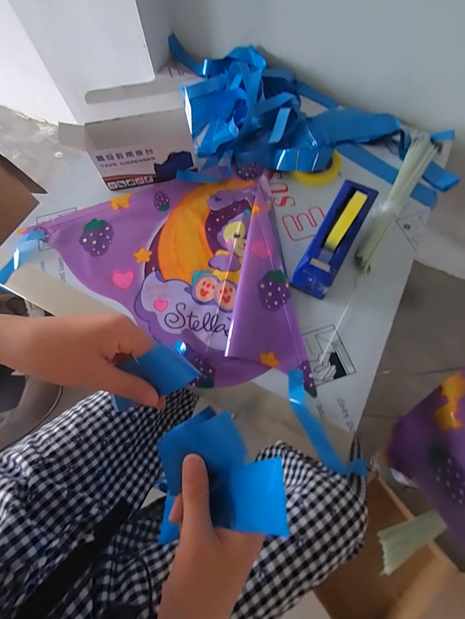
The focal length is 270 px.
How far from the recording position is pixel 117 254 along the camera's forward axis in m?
0.564

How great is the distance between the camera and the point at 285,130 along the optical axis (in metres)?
0.590

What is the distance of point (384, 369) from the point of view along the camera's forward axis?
3.062ft

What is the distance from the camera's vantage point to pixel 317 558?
331 millimetres

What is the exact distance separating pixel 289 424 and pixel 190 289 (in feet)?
0.996

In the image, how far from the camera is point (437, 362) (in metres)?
0.840

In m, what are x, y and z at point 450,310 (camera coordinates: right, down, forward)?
(0.753, 0.002, 0.921)

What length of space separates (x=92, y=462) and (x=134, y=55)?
182.7cm

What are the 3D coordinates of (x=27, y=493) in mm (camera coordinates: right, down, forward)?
(-270, 243, 351)

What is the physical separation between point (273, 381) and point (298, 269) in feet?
0.659

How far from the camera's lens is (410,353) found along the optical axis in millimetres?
911

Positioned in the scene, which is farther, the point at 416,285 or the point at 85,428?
the point at 416,285

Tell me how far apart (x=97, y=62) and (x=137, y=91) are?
1193 mm

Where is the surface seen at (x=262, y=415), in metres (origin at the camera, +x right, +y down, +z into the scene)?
(0.051, 0.180, 0.449)

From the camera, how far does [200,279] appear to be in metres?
0.537

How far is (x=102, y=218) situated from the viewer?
592 mm

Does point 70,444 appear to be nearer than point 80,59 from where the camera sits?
Yes

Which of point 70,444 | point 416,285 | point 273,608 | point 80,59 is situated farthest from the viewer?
point 80,59

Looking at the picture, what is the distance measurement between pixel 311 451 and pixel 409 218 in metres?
0.514

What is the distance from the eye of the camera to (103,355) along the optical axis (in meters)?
0.214

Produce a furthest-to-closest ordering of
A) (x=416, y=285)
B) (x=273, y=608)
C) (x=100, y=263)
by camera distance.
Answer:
(x=416, y=285), (x=100, y=263), (x=273, y=608)

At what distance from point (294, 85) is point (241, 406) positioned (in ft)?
2.685

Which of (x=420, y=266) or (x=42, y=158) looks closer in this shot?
(x=420, y=266)
